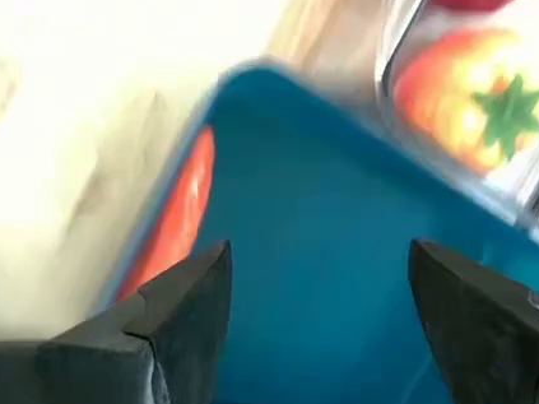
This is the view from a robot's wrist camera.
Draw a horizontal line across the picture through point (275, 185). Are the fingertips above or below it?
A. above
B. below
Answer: B
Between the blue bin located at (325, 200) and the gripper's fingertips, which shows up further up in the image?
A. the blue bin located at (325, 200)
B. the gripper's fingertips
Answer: A
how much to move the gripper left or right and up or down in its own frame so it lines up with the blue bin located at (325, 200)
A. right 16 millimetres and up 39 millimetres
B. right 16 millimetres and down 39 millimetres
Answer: B
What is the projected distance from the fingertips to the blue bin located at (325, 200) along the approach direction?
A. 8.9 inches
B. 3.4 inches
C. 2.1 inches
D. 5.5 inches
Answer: D
